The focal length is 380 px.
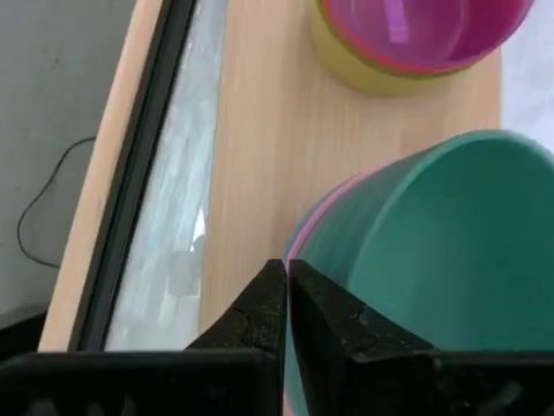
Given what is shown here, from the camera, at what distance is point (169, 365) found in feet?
0.11

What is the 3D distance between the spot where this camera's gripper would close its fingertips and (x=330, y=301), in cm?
3.3

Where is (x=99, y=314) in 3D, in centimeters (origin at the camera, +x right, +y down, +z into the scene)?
(-13.3, 8.0, 26.9)

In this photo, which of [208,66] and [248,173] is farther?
[208,66]

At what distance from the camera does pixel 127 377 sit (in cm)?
3.4

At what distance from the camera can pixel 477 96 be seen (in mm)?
273

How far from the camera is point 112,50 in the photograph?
3.750ft

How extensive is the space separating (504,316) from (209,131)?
0.722 feet

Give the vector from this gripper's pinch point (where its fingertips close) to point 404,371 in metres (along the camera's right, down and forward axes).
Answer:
(0.012, -0.002, -0.067)

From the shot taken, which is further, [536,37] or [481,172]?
[536,37]

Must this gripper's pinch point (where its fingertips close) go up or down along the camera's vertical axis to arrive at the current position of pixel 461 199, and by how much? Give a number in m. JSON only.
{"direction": "up", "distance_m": 0.024}

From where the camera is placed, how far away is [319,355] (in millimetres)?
75

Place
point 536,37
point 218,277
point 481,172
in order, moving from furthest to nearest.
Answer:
point 536,37, point 218,277, point 481,172

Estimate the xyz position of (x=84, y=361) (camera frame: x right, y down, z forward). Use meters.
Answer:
(-0.018, 0.014, 0.033)

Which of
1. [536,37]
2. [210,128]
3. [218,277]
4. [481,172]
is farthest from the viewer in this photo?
[536,37]

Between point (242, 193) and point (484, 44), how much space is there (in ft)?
0.55

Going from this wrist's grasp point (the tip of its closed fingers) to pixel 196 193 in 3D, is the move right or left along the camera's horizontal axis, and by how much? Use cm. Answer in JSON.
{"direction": "left", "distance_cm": 6.4}

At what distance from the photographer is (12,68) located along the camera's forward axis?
1.11m

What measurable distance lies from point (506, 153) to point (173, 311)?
227mm

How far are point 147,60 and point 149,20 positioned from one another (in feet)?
0.11

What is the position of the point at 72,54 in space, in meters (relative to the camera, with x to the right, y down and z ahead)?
(-0.644, -0.481, 1.130)

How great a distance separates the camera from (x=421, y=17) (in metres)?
0.25

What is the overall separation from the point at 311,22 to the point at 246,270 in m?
0.17

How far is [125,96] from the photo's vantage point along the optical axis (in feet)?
0.91

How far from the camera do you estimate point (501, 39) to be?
0.676ft

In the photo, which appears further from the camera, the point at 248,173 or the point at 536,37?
the point at 536,37

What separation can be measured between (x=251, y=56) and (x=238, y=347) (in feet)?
0.76
